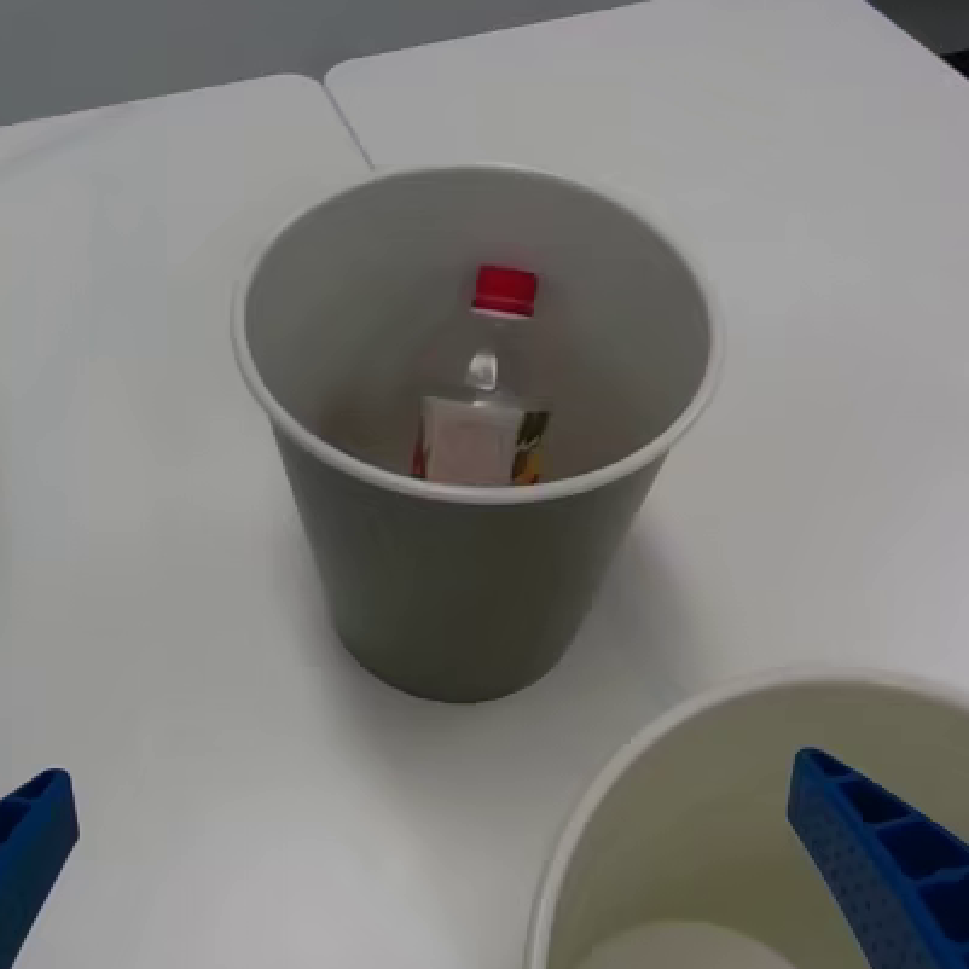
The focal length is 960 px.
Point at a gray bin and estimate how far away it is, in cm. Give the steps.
Pixel: (462, 588)
Edges: (245, 304), (634, 515)
Size in the image = sqrt((634 - 245)**2 + (515 - 304)**2) = 443 px
Real size ~ 18.7 cm
Distance = focal length * real size / size in the image = 960 * 18.7 / 443 = 40.5 cm
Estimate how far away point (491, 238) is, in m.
0.488
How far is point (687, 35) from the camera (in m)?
0.967
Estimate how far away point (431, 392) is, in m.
0.565
